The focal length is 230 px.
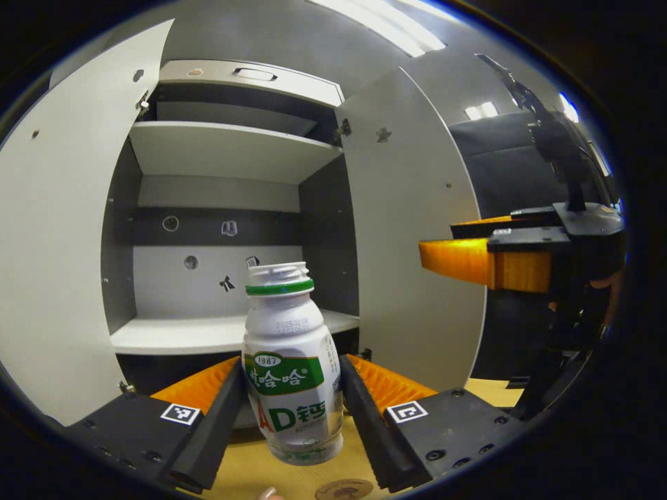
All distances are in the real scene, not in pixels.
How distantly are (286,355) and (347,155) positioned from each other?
0.508m

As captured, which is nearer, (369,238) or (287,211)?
(369,238)

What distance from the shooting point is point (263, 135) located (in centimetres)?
40.7

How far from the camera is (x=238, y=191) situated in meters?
0.598

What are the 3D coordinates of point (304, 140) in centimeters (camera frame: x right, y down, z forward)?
(-5.6, -29.2, 46.3)

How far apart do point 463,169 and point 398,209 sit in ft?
0.481

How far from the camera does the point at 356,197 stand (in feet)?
1.555

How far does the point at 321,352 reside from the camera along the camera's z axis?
4.28 inches

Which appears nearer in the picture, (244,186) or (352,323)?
(352,323)

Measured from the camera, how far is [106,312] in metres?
0.196

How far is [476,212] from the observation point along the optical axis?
26.5 cm

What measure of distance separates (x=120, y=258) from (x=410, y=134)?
0.637 metres

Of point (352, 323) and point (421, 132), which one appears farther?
point (352, 323)

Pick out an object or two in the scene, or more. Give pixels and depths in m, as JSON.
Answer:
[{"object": "white bottle", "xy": [292, 368], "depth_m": 0.098}, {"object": "open cabinet", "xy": [223, 332], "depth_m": 0.363}]

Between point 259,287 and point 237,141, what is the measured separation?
0.460 m

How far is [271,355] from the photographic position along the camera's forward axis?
0.097 metres

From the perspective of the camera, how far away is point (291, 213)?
696 millimetres

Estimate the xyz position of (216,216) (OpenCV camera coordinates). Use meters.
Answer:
(-0.322, -0.109, 0.551)
